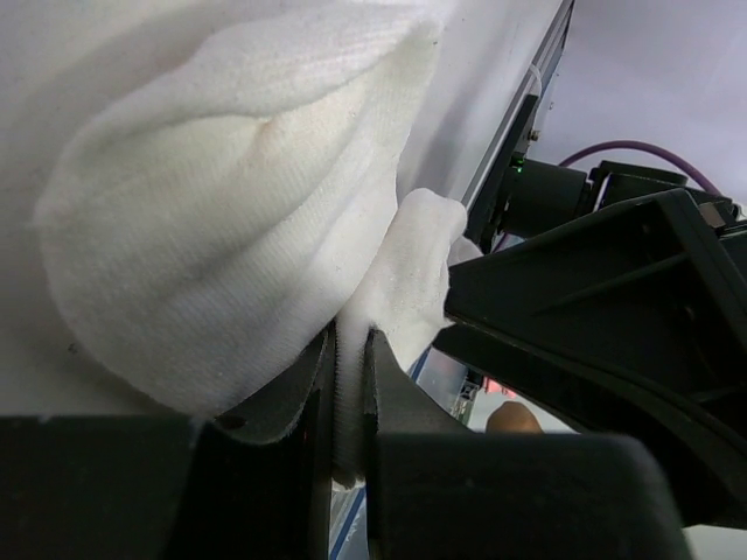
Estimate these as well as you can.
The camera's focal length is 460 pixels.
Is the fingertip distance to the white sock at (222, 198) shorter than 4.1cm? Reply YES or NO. NO
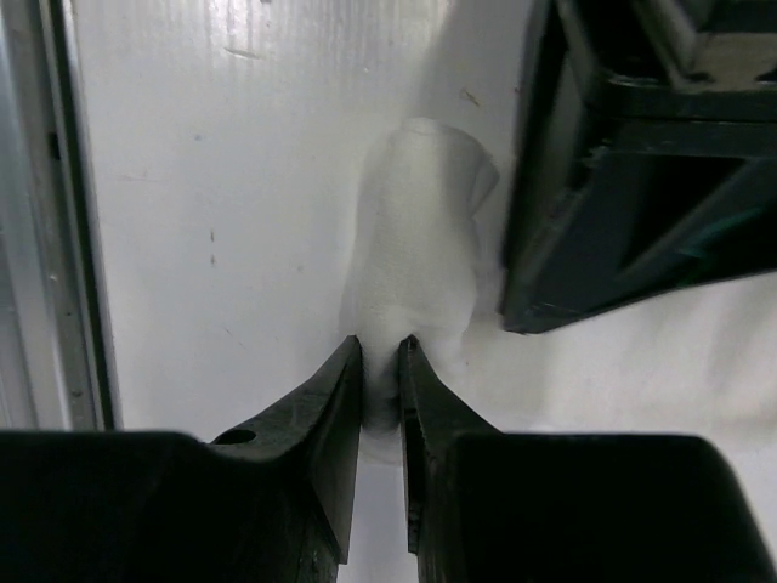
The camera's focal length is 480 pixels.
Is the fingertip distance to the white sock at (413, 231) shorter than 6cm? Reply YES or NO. YES
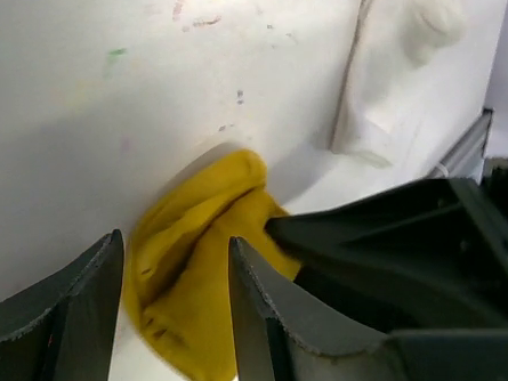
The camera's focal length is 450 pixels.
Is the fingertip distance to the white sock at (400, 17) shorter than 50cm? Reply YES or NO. YES
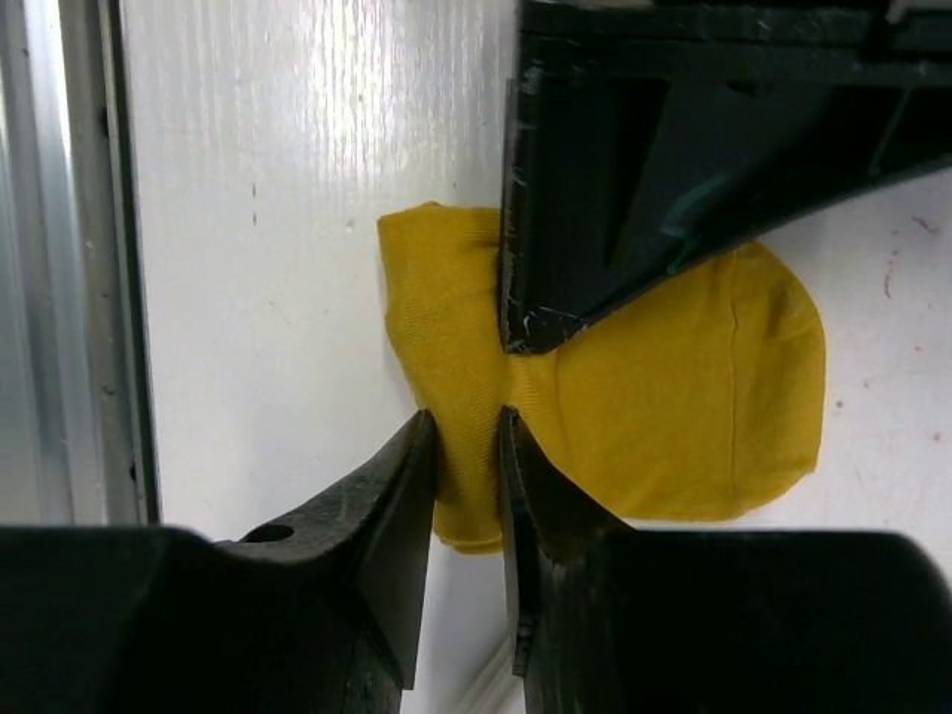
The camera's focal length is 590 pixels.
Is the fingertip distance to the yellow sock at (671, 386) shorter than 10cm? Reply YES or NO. YES
